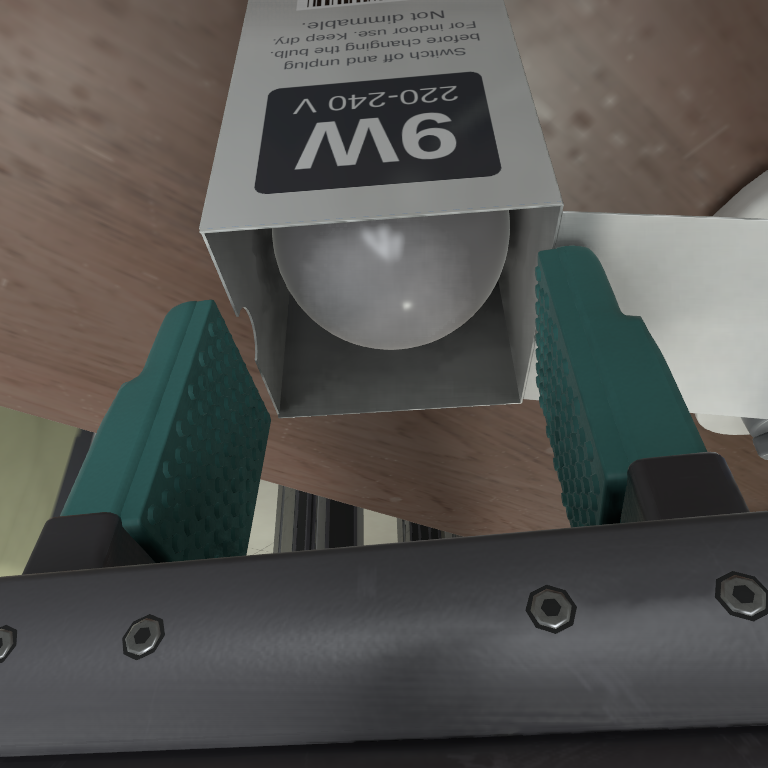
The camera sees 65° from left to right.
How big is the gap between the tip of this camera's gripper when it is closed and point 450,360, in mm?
44

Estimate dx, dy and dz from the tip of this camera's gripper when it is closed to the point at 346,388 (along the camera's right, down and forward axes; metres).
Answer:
(-0.011, 0.010, 0.037)

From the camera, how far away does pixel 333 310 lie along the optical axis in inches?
5.43

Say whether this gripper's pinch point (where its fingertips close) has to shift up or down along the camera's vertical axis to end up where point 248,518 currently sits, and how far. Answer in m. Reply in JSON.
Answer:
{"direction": "down", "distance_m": 0.036}

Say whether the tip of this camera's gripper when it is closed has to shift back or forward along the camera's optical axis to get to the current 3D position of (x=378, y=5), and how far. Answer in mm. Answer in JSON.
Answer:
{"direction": "forward", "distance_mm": 23}

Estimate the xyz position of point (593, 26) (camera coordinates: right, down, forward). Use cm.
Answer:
(6.4, -11.0, 18.6)

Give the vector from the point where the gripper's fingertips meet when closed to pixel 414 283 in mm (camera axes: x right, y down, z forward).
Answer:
(6, -13, -2)

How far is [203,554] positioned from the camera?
4.10 inches

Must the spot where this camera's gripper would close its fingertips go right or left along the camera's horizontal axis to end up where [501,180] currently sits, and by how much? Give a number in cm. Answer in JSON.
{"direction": "right", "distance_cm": 2.1}

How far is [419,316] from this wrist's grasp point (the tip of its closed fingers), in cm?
1.1

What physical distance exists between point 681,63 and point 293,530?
779 mm

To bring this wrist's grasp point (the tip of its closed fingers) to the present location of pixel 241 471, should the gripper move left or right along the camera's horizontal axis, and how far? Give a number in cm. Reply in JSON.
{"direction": "left", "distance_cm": 3.0}

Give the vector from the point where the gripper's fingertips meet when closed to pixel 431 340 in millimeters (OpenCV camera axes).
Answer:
(11, -2, 19)

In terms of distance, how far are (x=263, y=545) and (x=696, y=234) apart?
2778 millimetres

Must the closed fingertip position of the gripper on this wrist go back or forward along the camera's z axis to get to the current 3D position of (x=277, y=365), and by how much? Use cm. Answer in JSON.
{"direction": "forward", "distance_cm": 3.6}

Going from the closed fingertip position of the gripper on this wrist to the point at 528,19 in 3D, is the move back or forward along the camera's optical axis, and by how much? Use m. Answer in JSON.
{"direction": "forward", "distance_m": 0.053}

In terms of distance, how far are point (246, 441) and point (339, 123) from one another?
0.070 meters

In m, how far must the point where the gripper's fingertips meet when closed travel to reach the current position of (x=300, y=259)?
0.027

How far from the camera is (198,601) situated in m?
0.067

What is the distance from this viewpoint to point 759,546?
0.060 m
